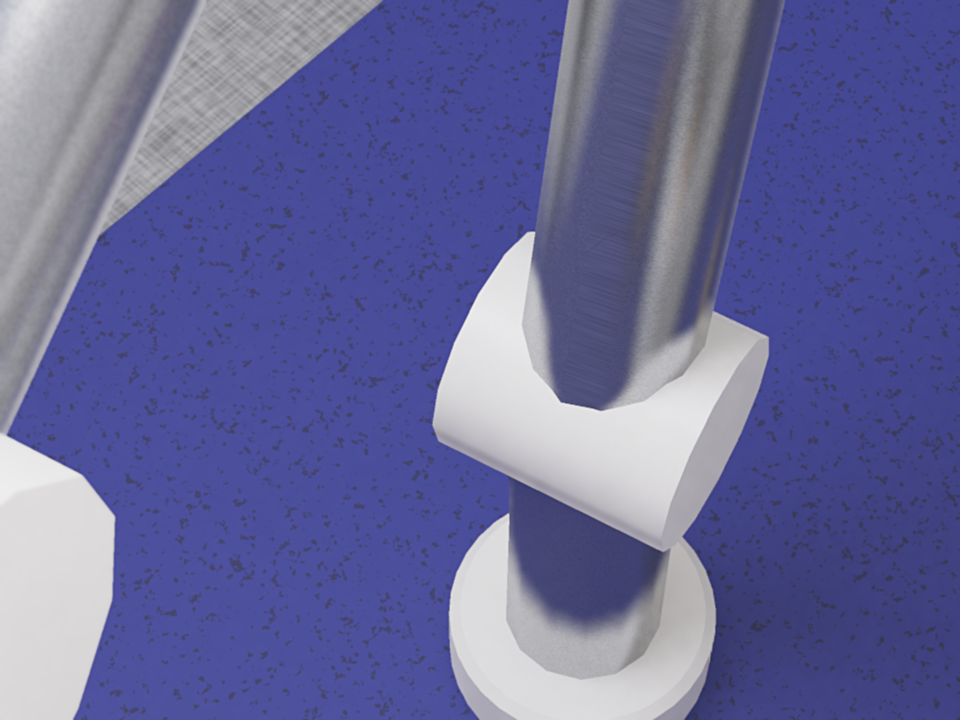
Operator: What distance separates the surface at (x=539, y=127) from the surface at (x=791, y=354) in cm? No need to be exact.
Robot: 15
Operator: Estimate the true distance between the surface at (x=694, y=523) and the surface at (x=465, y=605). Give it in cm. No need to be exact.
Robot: 11
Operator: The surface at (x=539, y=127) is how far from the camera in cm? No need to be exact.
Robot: 117
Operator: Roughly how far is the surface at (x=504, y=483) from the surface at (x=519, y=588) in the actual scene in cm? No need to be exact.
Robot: 12
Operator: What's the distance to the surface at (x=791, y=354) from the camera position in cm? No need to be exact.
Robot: 111
